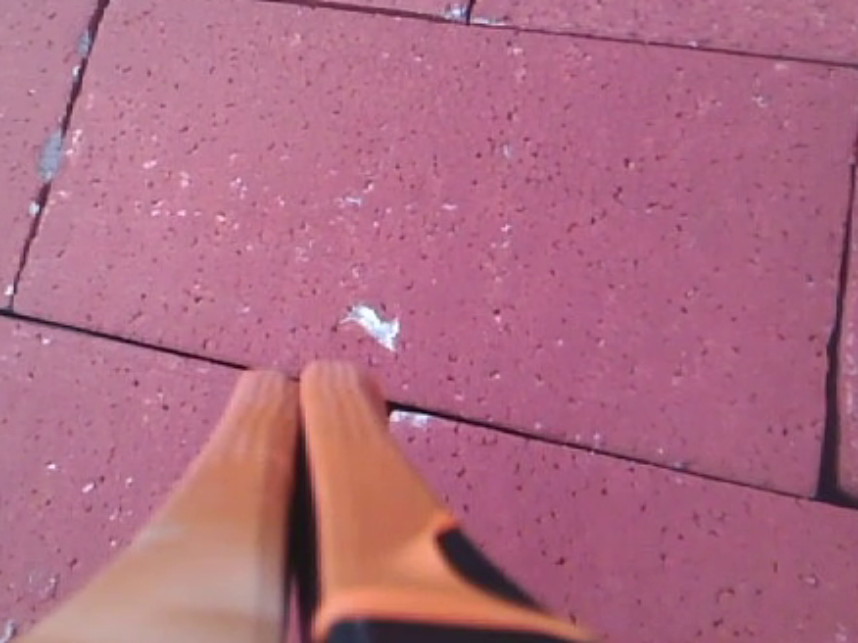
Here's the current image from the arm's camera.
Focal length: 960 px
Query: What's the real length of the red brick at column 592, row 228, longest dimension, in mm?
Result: 233 mm
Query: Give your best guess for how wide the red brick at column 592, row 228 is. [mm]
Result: 115 mm
